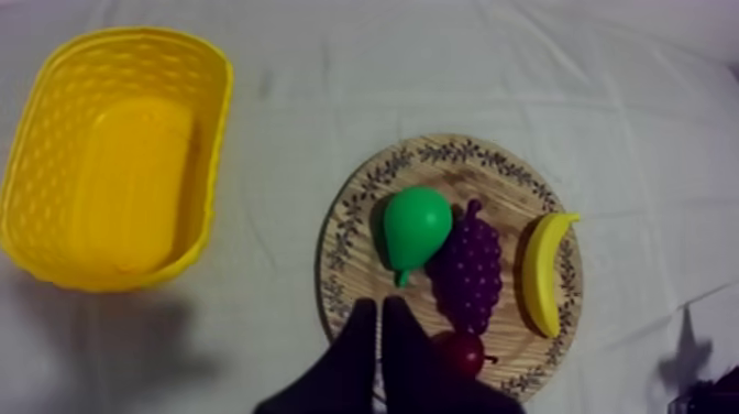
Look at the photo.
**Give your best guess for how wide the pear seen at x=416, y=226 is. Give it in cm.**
7.9 centimeters

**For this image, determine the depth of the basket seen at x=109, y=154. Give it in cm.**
38.8 centimeters

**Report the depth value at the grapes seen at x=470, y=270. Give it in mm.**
410 millimeters

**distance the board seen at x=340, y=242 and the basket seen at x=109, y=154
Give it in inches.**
10.5 inches

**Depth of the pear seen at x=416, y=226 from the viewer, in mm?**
396 millimeters

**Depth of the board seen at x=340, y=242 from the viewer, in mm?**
424 millimeters

